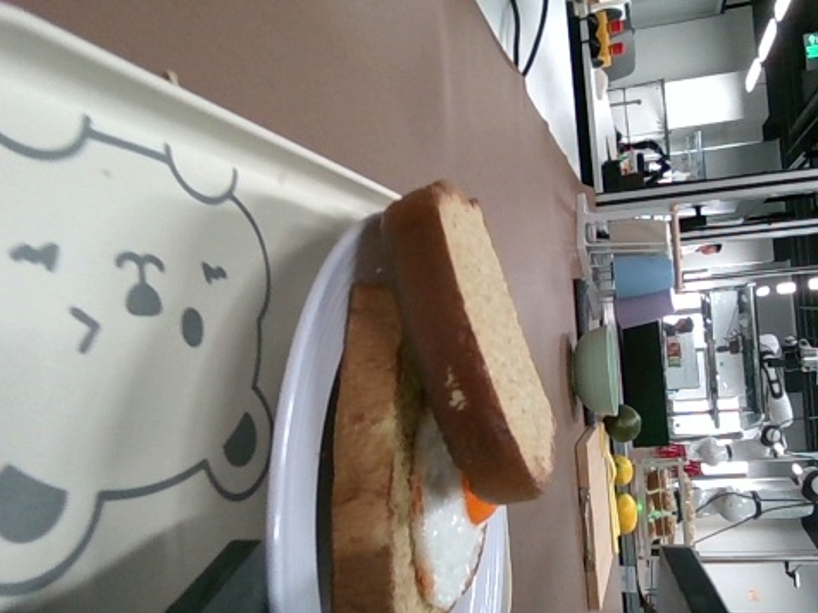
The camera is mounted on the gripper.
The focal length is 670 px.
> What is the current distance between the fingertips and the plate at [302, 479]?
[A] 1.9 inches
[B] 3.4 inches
[A]
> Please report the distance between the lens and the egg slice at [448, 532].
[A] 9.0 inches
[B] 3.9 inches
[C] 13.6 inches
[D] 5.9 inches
[A]
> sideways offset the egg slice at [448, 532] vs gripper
0.4 inches to the left.
